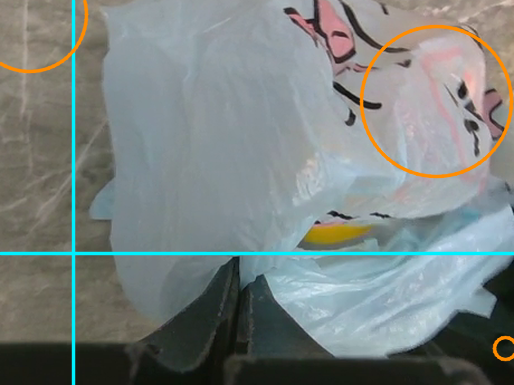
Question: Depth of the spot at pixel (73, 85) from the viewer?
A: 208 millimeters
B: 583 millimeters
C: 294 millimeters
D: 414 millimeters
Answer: A

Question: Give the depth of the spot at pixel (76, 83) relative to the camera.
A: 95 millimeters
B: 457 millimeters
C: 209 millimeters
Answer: C

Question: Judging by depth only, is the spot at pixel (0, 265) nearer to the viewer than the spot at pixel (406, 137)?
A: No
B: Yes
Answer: A

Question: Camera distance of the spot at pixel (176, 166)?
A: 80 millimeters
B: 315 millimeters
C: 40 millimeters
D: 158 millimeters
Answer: D

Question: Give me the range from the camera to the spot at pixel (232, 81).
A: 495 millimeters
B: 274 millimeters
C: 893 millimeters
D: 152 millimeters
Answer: D

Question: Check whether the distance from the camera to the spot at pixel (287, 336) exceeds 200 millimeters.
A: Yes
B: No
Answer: B

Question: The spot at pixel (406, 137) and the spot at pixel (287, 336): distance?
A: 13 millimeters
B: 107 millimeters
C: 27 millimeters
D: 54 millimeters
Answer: B

